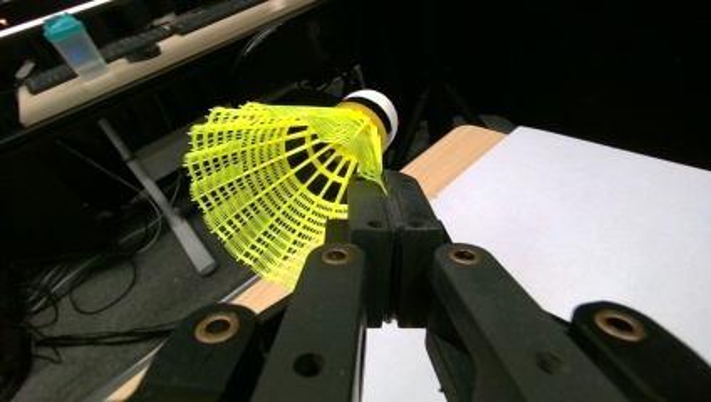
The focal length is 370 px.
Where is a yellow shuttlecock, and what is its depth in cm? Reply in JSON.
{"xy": [277, 190], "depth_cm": 15.6}
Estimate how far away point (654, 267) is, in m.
0.33
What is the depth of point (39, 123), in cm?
75.1
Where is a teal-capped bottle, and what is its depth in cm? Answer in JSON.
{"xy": [74, 47], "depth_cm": 95.5}
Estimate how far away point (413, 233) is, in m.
0.08
